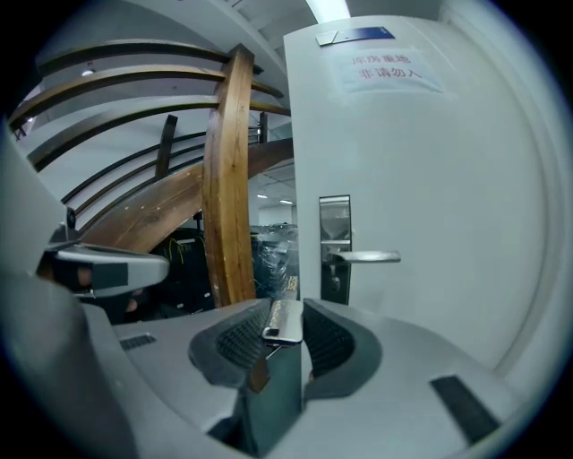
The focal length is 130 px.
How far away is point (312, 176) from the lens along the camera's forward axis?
30.4 centimetres

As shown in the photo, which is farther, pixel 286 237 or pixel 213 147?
pixel 286 237

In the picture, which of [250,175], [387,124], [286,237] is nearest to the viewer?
[387,124]

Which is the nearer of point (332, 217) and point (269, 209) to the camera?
point (332, 217)

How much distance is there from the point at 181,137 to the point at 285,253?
1.994 meters

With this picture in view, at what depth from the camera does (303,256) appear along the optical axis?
12.97 inches

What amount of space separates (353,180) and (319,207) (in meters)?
0.096

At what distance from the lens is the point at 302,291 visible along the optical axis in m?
0.340

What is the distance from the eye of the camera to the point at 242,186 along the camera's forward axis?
550 mm

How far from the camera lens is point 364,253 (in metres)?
0.218

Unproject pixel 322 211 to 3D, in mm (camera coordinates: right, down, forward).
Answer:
(79, -43, 296)

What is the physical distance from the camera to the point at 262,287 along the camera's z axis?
101.3 centimetres

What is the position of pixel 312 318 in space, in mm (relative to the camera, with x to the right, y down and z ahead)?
(18, 65, 88)

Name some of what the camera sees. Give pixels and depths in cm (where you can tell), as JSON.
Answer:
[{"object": "lock plate", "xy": [335, 247], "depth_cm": 28.8}, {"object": "key", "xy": [285, 322], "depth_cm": 9.3}, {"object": "paper sign", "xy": [384, 72]}]

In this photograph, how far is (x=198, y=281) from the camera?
2.868 ft

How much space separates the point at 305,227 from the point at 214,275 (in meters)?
0.456

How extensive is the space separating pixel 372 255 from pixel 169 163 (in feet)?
6.917

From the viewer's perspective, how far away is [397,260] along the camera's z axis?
184 millimetres
